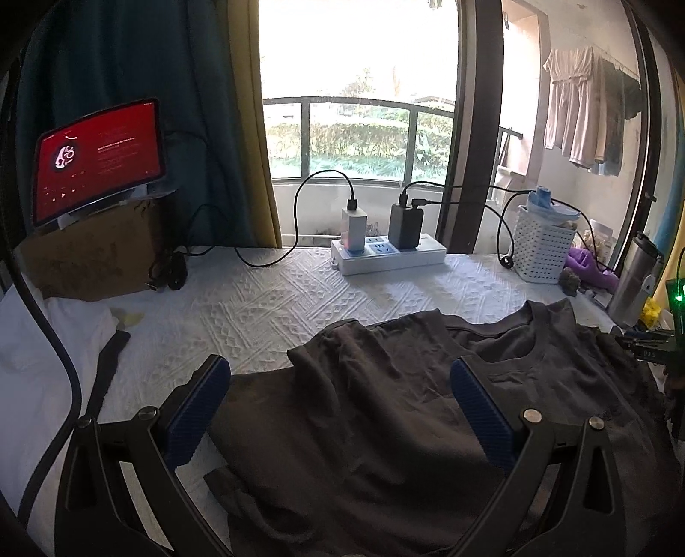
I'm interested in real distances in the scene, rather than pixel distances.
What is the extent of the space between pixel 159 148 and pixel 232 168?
129 millimetres

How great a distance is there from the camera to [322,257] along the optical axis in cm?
42.9

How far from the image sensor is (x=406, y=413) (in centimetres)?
18.5

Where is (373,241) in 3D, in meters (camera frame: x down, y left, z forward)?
(-0.069, -0.054, 0.427)

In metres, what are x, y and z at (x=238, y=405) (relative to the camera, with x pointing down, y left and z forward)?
(0.099, 0.083, 0.188)

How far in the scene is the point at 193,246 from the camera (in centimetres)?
42.9

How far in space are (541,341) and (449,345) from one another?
144 mm

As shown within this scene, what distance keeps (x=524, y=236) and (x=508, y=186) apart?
1.824 m

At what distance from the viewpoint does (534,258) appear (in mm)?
363

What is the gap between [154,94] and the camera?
0.262 metres

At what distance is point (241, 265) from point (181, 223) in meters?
0.149

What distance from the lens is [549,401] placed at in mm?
187

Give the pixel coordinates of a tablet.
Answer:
(99, 163)

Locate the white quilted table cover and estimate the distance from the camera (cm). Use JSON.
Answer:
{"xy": [257, 309], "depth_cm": 31.1}

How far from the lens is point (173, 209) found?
0.381 m

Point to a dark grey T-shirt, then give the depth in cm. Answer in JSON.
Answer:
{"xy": [385, 429], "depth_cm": 17.2}

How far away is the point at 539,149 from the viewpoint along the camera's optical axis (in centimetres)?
147.6

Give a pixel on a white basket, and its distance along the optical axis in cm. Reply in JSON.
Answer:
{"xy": [542, 249], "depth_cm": 35.0}

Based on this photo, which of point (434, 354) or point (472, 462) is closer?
point (472, 462)

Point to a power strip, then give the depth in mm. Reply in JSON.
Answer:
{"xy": [390, 257], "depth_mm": 395}

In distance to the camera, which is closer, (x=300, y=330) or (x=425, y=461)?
(x=425, y=461)

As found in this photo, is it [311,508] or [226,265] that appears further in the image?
[226,265]
